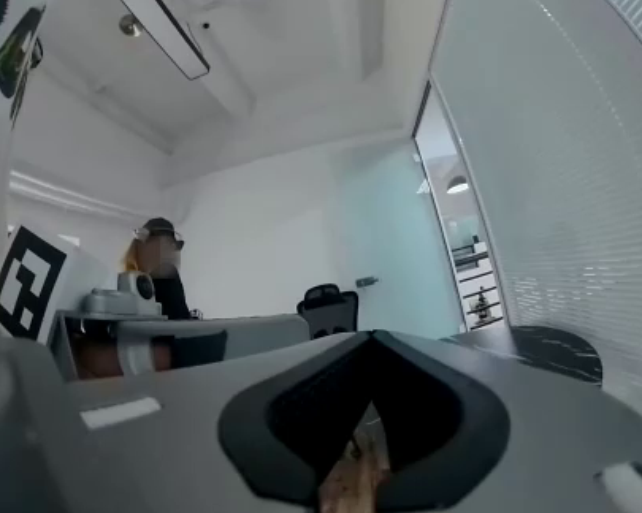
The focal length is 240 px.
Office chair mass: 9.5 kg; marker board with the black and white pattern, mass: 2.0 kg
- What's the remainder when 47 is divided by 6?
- 5
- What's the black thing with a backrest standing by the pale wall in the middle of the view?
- An office chair
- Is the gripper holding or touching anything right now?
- There's a brownish, wood-like object at the bottom between the jaws, but it's not clear whether they're gripping it.
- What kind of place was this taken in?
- It looks like a bright indoor office with white walls and a glass partition.
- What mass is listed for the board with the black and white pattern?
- The patterned marker board is listed at 2.0 kg.
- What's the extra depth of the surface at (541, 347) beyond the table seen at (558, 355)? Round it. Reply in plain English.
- By about 0.1 metres.
